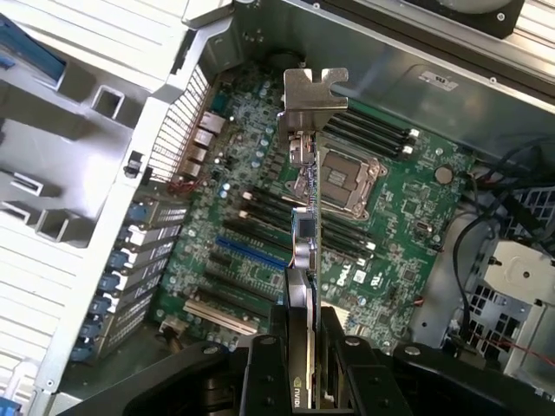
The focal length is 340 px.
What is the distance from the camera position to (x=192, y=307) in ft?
1.247

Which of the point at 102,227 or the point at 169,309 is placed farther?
the point at 169,309

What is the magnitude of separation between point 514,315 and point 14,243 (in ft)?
1.845

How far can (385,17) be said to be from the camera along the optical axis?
242mm

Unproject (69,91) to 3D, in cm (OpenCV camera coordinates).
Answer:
(-23.5, -13.6, 38.2)

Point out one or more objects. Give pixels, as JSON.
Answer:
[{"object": "gpu", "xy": [306, 251]}]

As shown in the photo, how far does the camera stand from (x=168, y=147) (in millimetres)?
313

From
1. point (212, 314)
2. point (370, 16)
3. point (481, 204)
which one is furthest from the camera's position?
point (481, 204)

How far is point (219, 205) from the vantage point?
391 millimetres

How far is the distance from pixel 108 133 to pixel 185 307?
0.223 metres

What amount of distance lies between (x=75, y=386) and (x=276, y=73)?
13.86 inches

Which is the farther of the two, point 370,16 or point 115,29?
point 115,29

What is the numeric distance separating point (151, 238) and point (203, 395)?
0.741ft

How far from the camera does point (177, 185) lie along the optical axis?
14.37 inches

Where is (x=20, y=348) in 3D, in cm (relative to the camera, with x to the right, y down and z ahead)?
(-31.4, 16.7, 41.2)

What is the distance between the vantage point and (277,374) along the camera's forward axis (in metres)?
0.091

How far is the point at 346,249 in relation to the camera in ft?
1.277

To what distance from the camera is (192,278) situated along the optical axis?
39.3 centimetres
